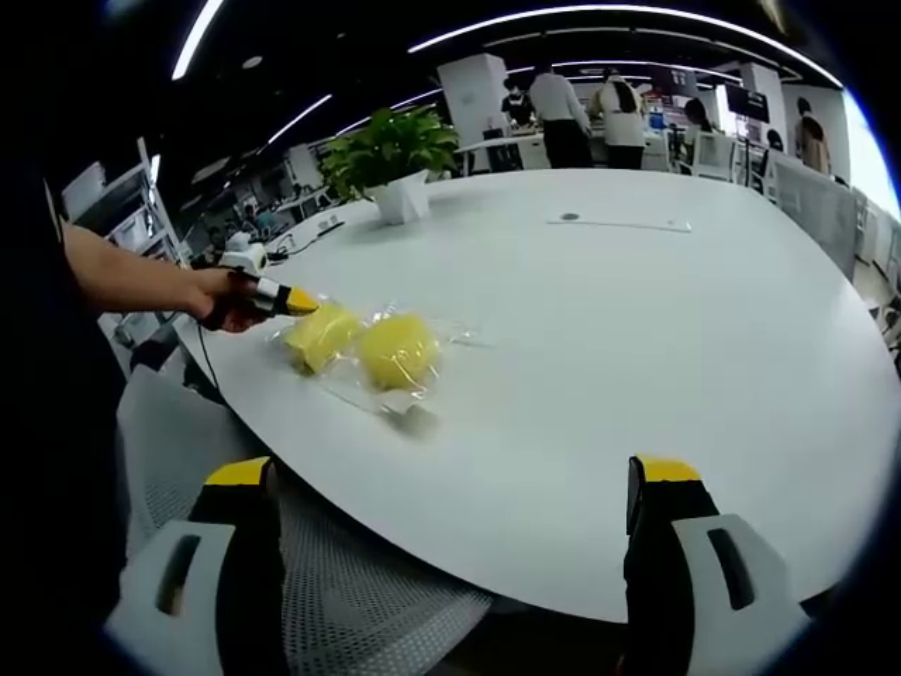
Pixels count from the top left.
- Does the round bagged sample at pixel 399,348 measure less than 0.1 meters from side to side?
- Yes
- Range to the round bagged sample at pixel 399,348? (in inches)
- 11.0 inches
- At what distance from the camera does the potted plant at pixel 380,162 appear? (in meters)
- 0.648 meters
